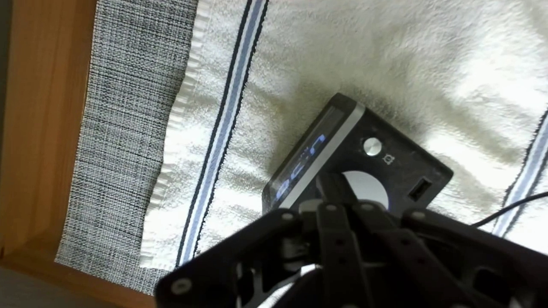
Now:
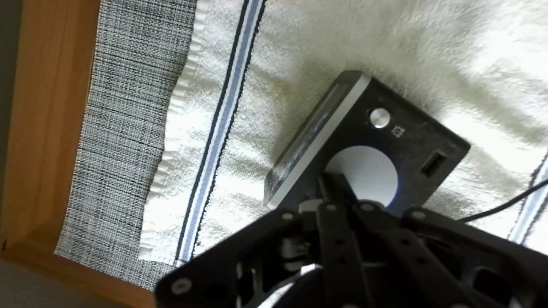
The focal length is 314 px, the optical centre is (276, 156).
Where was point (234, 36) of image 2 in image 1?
[232, 55]
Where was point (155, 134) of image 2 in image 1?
[153, 147]
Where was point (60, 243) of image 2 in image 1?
[59, 252]
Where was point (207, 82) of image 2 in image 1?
[205, 99]
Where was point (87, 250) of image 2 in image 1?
[87, 258]
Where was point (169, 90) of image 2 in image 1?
[167, 104]
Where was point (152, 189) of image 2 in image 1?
[152, 200]
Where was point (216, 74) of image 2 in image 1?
[214, 91]
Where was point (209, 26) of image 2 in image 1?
[207, 44]
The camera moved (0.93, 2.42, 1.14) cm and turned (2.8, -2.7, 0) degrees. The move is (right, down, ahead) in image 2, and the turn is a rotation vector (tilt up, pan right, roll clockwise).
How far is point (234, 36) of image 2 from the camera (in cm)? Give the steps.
Match in image 1: (232, 55)
Lens distortion: small
Without the rotation = (232, 55) rotated by (-2.8, 2.7, 0) degrees = (248, 72)
Shift in y = 72 - 36 = 36 px
Pixels from centre = 72 - 156 = -84 px
Depth = (focal length * move down - pixels from centre * move ahead) / shift = (314 * 2.42 - (-84) * 1.14) / 36 = (759.88 - (-95.76)) / 36 = 855.64 / 36 = 23.8 cm
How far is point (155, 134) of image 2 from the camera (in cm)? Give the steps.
Match in image 1: (153, 147)
Lens distortion: small
Without the rotation = (153, 147) rotated by (-2.8, 2.7, 0) degrees = (170, 162)
Shift in y = 162 - 134 = 28 px
Pixels from centre = 162 - 156 = 6 px
Depth = (focal length * move down - pixels from centre * move ahead) / shift = (314 * 2.42 - 6 * 1.14) / 28 = (759.88 - 6.84) / 28 = 753.04 / 28 = 26.9 cm
